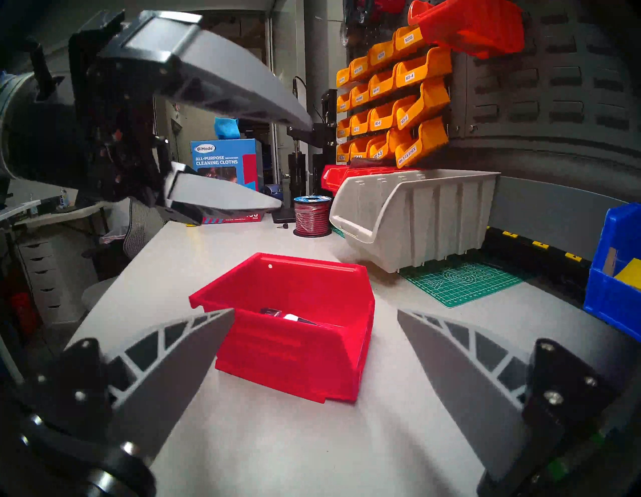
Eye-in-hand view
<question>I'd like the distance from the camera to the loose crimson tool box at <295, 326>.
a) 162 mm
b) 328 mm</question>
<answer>a</answer>
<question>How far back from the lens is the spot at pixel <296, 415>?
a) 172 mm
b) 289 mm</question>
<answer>a</answer>
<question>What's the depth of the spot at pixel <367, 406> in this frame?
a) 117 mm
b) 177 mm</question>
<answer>b</answer>
